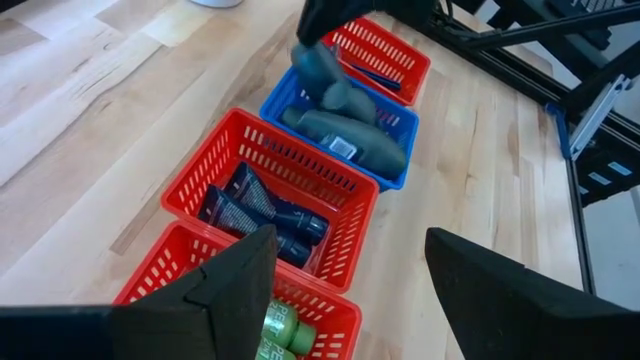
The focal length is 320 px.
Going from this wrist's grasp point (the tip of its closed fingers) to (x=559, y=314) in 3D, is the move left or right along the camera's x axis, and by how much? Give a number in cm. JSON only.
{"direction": "right", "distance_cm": 3.1}

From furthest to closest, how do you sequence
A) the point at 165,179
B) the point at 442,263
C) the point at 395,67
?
the point at 395,67
the point at 165,179
the point at 442,263

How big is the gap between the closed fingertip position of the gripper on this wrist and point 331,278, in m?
0.182

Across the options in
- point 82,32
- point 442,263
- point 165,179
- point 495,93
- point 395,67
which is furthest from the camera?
point 495,93

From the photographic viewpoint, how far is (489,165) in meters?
0.516

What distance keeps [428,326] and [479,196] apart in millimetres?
220

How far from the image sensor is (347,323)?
24.4 centimetres

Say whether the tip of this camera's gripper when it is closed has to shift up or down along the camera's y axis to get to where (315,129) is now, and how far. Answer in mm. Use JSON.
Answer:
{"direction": "up", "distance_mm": 72}

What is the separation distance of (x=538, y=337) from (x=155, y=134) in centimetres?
36.2

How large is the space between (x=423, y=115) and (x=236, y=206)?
36.5cm

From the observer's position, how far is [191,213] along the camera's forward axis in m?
0.274

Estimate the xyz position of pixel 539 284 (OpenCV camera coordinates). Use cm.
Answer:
(4.5, 2.1, 6.7)

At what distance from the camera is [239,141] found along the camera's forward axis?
310 mm

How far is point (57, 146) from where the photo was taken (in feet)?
0.972

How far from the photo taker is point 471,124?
1.836 ft

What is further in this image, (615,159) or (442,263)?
(615,159)

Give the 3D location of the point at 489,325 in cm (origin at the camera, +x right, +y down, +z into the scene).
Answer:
(3.8, 3.2, 7.3)

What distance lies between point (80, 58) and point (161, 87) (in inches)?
3.47

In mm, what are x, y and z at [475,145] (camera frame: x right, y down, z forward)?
(251, -62, 530)

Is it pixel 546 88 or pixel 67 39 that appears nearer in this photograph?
pixel 67 39

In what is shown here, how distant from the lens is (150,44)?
0.402 m

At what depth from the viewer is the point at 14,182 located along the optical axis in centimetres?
26.9

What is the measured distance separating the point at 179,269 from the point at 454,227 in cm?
32.5

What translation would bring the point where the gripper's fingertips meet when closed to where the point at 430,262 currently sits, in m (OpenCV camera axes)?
(0.025, 0.007, -0.005)

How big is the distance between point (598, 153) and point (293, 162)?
70.2cm

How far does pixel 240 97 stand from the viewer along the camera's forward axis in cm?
40.7

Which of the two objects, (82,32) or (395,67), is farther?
(395,67)
